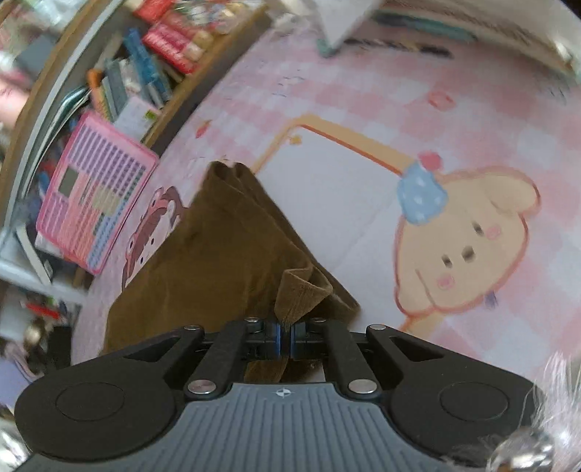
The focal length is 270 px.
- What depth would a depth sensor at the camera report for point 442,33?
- about 6.5 inches
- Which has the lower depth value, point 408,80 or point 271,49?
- point 408,80
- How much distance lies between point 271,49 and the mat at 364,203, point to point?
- about 14.0 inches
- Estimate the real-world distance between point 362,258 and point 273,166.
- about 5.1 inches
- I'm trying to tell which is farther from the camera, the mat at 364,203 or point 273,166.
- point 273,166
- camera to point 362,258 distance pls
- about 6.3 inches
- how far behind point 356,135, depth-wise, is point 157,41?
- about 8.4 inches
